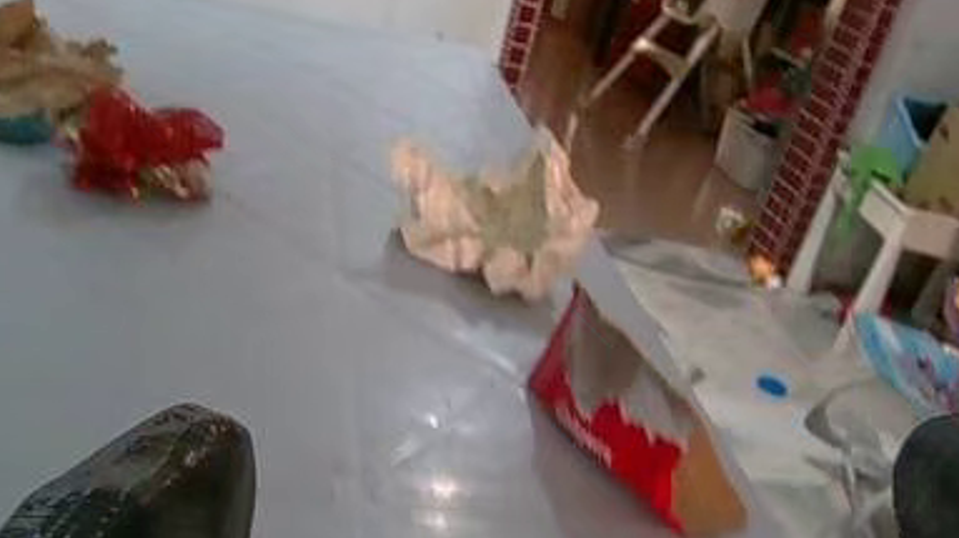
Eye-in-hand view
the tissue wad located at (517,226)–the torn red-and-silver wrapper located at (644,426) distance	195 mm
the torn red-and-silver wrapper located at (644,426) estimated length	110 mm
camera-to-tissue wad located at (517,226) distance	532 mm
